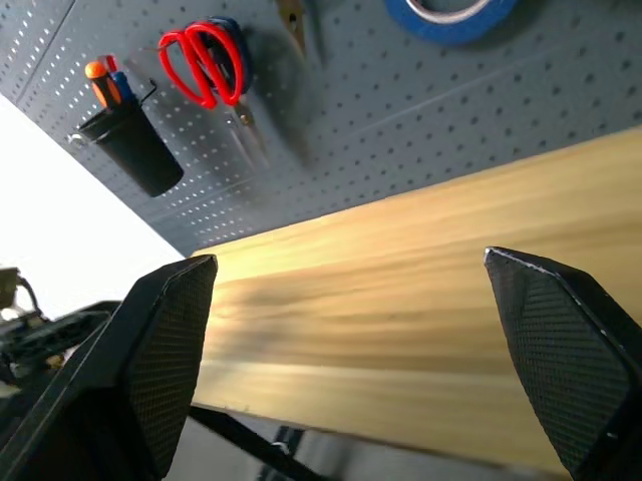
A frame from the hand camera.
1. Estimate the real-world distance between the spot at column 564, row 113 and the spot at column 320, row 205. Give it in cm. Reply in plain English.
It comes to 32.1 centimeters.
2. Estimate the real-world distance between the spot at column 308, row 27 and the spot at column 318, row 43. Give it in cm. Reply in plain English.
It comes to 1.9 centimeters.
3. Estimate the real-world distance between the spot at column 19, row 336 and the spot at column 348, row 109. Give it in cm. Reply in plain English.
It comes to 37.4 centimeters.
